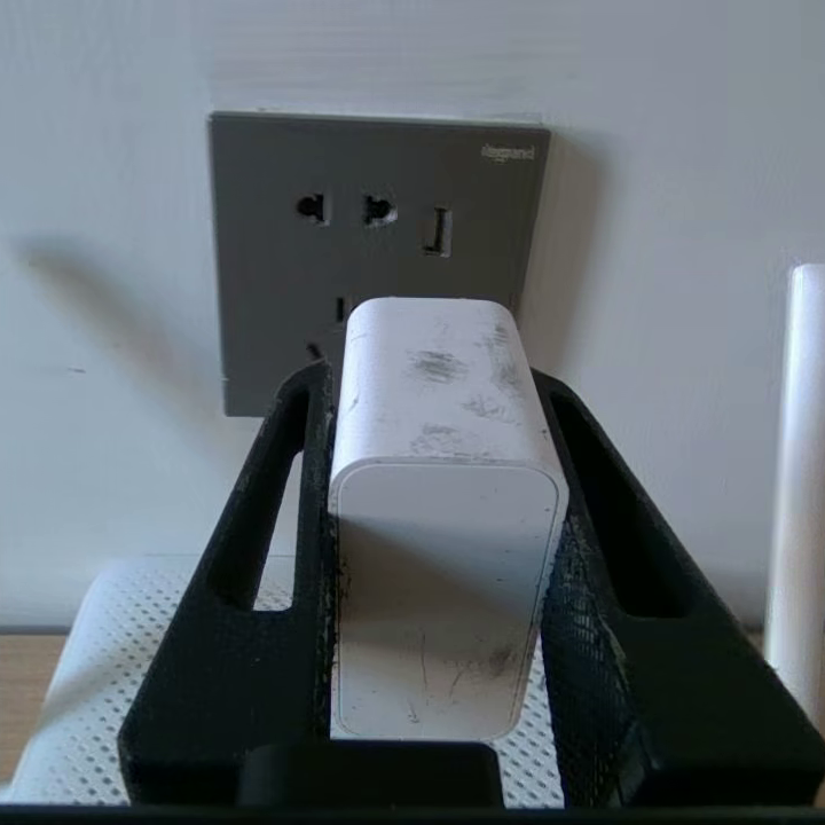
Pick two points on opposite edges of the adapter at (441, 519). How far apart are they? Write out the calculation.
True size ≈ 2.9 cm
Edge pixels: (335, 516), (562, 524)
Apparent size = √((562 − 335)² + (524 − 516)²) = 227 px
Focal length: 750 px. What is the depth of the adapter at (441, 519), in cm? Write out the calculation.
Depth = focal length × true size / apparent size = 750 × 2.9 / 227 = 9.6 cm
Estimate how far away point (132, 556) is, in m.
0.268
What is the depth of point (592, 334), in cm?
22.8
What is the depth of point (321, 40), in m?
0.182
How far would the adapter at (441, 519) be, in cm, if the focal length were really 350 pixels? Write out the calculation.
Depth = focal length × true size / apparent size = 350 × 2.9 / 227 = 4.5 cm
